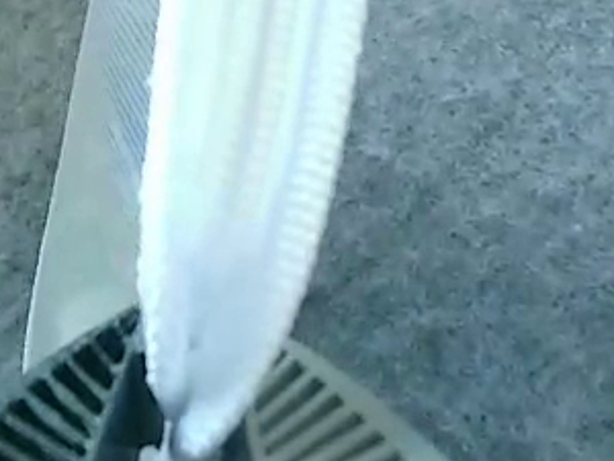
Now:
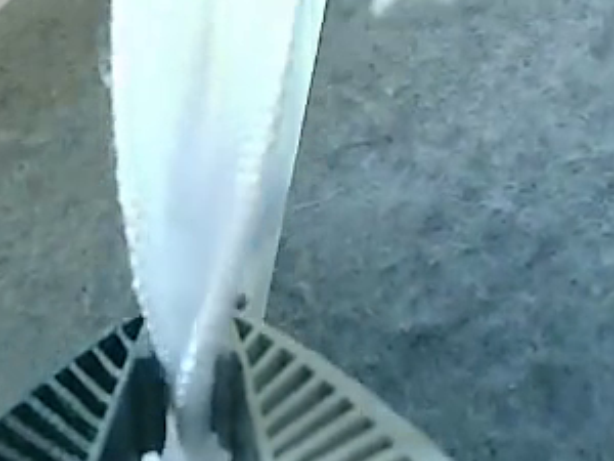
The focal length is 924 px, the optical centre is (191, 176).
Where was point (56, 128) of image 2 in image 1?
out of view
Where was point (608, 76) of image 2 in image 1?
[480, 5]
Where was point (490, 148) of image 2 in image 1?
[364, 87]
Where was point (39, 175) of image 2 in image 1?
out of view
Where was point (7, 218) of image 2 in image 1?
out of view
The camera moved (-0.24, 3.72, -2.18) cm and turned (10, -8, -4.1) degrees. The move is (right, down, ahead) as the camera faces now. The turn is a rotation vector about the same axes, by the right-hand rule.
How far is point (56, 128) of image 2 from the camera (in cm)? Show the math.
Same point in image 1: out of view, so can't triangulate
Depth by eye ≈ 41.6 cm
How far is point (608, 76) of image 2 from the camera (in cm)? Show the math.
Same point in image 1: (480, 5)
Lens distortion: small
Without the rotation = (480, 5) rotated by (-10, 8, 4.1) degrees = (630, 190)
Shift in y = 190 - 76 = 114 px
Pixels from centre = 190 - 176 = 14 px
Depth = (focal length × move down - pixels from centre × move ahead) / shift = (924 × 3.72 - 14 × (-2.18)) / 114 = (3437.28 - (-30.52)) / 114 = 3467.8 / 114 = 30.4 cm
